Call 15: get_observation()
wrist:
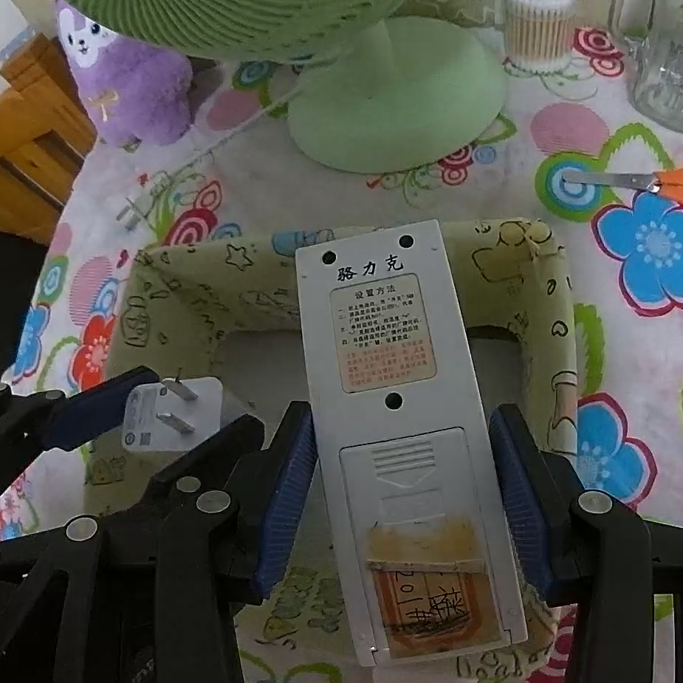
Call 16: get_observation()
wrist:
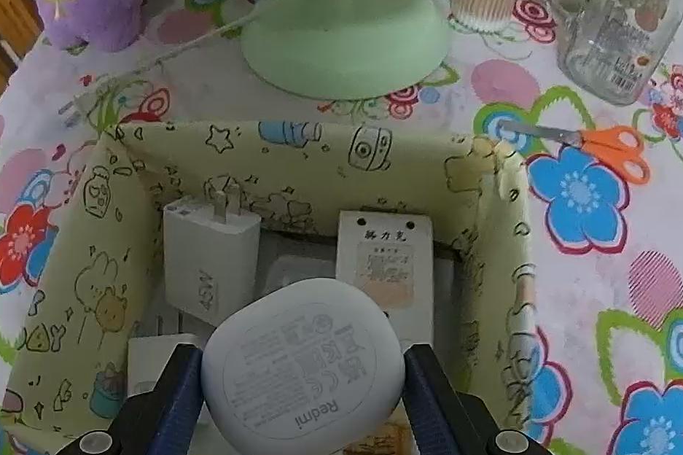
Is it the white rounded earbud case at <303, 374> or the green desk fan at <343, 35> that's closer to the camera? The white rounded earbud case.
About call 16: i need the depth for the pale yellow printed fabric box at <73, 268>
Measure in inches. 7.2 inches.
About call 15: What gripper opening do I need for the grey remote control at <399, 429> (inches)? 1.7 inches.
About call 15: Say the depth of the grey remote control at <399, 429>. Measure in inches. 4.4 inches.
